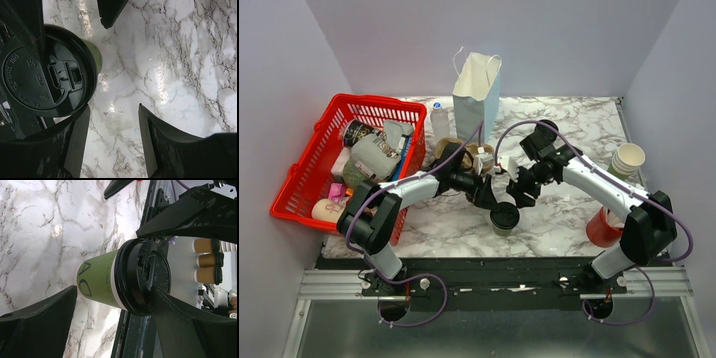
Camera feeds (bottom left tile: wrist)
- How far is the surface at x=231, y=203 to the cup at x=100, y=280?
A: 18.6 centimeters
B: 13.1 centimeters
- B
- what is distance of the cup at x=100, y=280 to the camera
A: 3.5 centimeters
B: 9.7 centimeters
C: 16.2 centimeters
D: 5.9 centimeters
- C
- Please report the distance between the lens and the surface at x=231, y=203.
A: 6.5 centimeters
B: 10.1 centimeters
- B
- Does the surface at x=20, y=292 sit beyond the 9.1 centimeters mark from the camera?
A: Yes
B: No
- A
- i need the depth for the surface at x=225, y=317
A: 3.4 centimeters
B: 7.2 centimeters
C: 15.6 centimeters
- B
